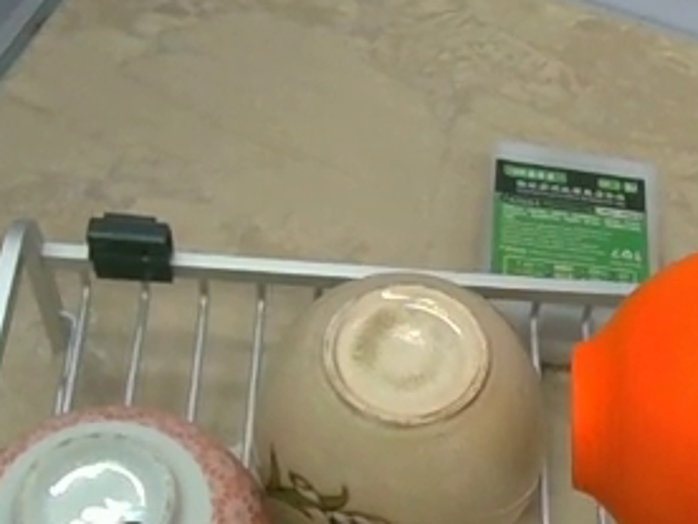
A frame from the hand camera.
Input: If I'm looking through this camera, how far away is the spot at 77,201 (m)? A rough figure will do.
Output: Roughly 0.56 meters.
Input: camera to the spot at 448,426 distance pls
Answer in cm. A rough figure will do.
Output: Somewhere near 37 centimeters.
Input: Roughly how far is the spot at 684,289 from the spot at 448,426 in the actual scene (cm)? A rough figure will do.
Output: It comes to 10 centimeters.
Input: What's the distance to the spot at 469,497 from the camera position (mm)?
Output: Depth: 382 millimeters.
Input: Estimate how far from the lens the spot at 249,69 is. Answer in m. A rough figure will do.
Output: 0.62 meters.
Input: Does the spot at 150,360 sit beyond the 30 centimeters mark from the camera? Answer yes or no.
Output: Yes
